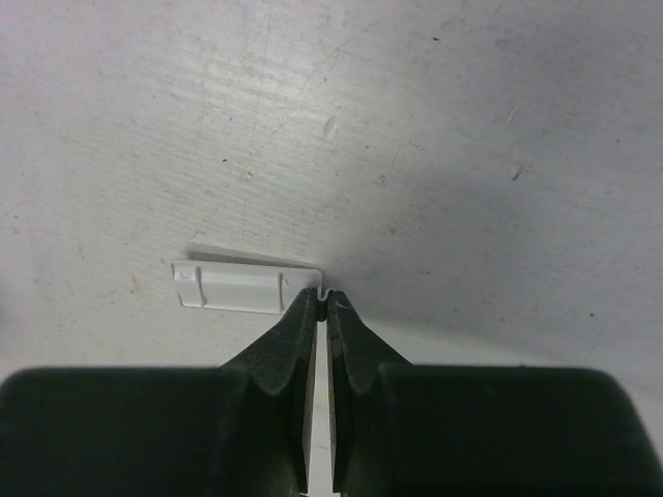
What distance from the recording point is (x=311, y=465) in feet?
0.72

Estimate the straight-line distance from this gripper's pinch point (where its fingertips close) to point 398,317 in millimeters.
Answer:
29

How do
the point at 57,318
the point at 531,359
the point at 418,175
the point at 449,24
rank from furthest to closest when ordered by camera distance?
the point at 57,318
the point at 531,359
the point at 418,175
the point at 449,24

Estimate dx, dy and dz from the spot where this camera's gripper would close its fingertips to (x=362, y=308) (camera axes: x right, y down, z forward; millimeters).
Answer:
(15, 4, 3)

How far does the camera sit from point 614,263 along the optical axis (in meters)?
0.12

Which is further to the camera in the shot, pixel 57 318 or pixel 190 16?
pixel 57 318

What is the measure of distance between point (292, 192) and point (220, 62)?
4.3cm

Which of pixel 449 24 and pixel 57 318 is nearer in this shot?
pixel 449 24

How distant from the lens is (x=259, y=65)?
0.366ft

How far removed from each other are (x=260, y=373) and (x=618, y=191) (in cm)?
10.6

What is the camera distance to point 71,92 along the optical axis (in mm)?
127

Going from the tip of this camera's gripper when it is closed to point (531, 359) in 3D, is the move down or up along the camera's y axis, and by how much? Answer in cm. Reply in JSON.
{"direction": "down", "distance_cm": 2.3}

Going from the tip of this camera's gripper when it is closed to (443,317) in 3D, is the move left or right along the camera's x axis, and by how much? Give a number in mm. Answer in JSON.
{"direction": "right", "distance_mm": 44}

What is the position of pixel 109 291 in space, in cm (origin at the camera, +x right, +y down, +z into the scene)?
(-9.6, 1.9, 17.6)

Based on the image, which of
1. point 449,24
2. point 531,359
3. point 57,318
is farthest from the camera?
point 57,318

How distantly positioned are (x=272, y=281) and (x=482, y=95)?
0.09 meters

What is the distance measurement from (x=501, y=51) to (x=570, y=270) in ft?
0.23

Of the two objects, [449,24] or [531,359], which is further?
[531,359]

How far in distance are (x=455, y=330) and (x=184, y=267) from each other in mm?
103

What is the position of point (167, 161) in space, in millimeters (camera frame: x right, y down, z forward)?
(-53, -28, 134)

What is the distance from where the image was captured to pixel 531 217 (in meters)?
0.12

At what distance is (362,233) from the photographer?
134 mm

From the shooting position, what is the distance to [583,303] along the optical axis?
13.2 centimetres

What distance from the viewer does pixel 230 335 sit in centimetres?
17.5

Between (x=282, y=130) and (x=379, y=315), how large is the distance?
0.07m

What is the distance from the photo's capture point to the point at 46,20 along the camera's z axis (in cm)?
11.6

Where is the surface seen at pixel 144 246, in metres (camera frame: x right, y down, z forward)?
(-0.071, 0.000, 0.157)
